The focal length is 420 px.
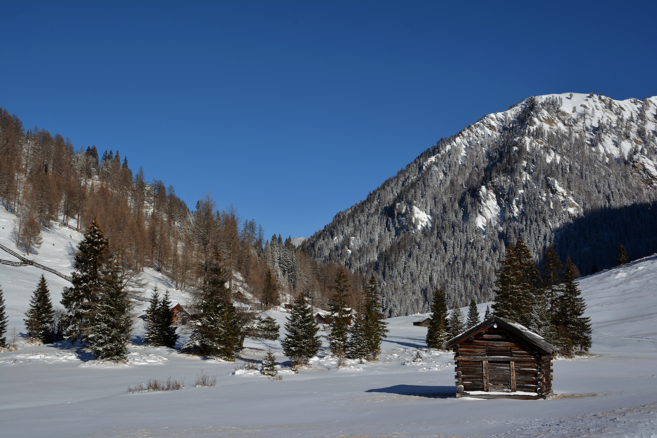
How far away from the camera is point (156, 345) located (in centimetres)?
4000

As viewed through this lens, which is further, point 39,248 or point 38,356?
point 39,248

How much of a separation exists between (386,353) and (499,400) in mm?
30640

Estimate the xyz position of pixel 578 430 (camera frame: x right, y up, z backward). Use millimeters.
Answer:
(6014, -5077, -10094)

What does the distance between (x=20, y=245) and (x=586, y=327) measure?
278 feet

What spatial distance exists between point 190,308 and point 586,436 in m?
34.7

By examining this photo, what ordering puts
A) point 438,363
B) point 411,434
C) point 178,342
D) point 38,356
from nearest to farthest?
point 411,434 < point 38,356 < point 438,363 < point 178,342

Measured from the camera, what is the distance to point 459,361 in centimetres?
1991

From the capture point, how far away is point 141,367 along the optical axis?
101 ft

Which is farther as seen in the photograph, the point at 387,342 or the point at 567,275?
the point at 387,342

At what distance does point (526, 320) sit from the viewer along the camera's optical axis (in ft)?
150

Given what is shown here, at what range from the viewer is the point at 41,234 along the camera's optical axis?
7838 centimetres

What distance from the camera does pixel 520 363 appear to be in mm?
19094

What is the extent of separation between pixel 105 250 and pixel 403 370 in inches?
1110

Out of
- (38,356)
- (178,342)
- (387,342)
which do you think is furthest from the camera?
(387,342)

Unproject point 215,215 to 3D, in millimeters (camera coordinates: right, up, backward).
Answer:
(-21103, 570, -78688)

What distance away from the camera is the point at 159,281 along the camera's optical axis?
78000mm

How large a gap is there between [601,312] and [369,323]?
4972 centimetres

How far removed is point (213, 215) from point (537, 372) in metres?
64.8

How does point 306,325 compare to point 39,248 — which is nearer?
point 306,325

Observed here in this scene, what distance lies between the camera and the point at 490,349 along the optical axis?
64.1 ft

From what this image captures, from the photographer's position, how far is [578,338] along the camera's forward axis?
47750 millimetres

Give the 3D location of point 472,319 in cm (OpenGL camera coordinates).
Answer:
(2244, -1562, -6531)
